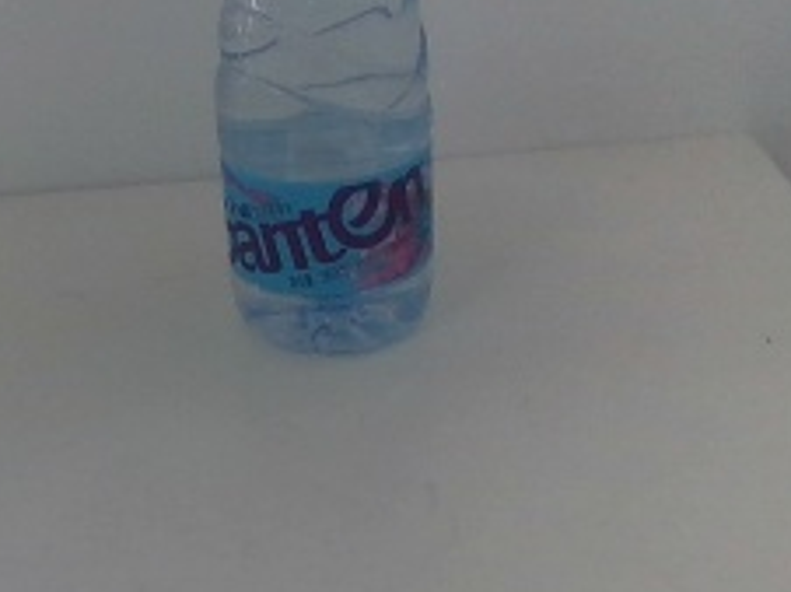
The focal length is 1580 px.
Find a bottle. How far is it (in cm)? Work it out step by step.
Position in the image: (320, 78)
Opposite edges: (220, 69), (426, 63)
Apparent span = sqrt((426 - 220)^2 + (69 - 63)^2) = 206 px
Real span ≈ 6.0 cm
Distance = focal length * real span / apparent span = 1580 * 6.0 / 206 = 46.0 cm
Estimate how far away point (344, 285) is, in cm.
48.1
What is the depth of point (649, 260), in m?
0.537
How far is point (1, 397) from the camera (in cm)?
49.6
